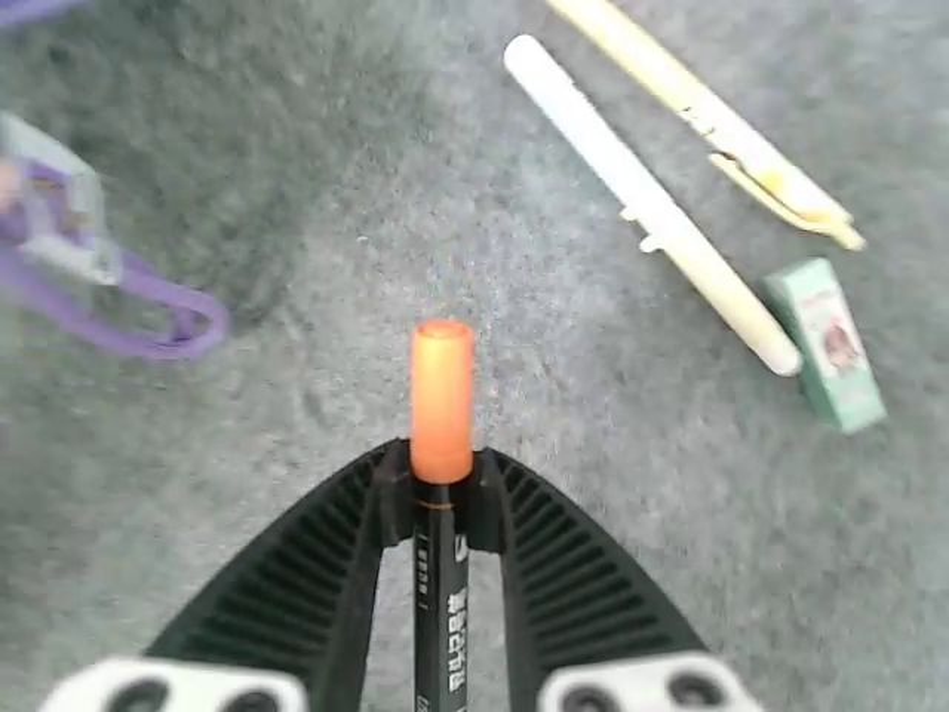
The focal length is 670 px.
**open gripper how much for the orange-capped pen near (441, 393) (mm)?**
Around 11 mm

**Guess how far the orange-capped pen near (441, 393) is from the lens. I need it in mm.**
Around 120 mm

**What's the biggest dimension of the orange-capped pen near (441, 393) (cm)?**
Around 3.1 cm

